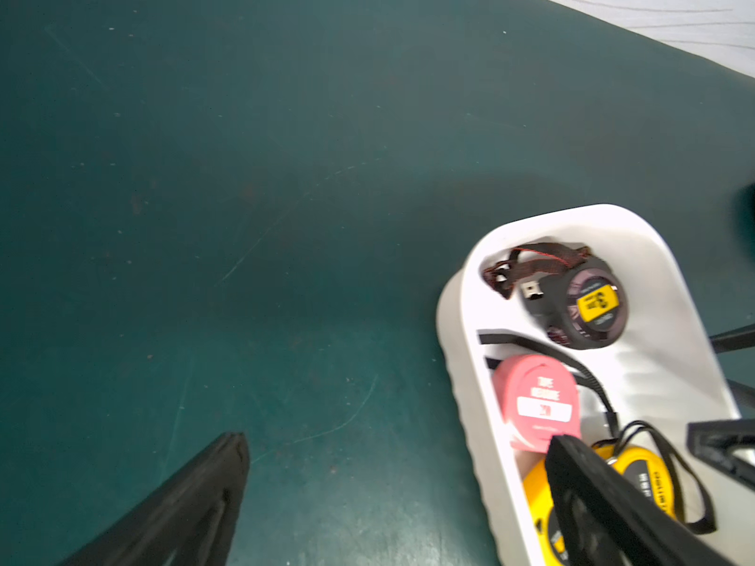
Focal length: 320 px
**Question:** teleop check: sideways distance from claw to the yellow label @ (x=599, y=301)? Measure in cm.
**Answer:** Right 13.1 centimetres

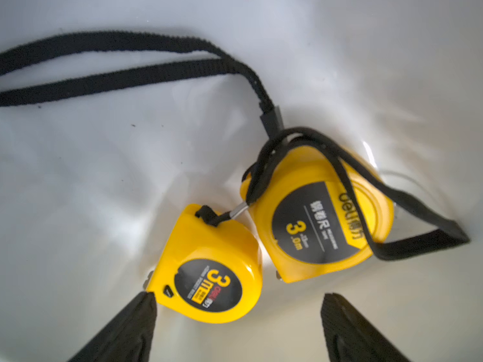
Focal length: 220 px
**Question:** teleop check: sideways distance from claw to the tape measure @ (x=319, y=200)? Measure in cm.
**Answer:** Right 3.0 centimetres

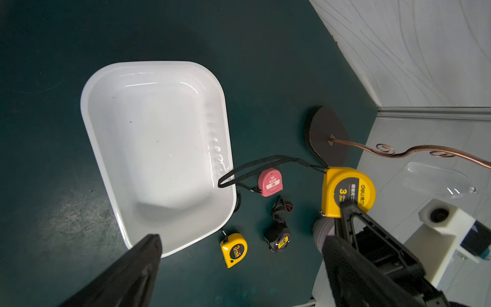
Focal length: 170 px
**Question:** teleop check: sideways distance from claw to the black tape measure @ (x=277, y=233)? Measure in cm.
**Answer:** Right 8.3 centimetres

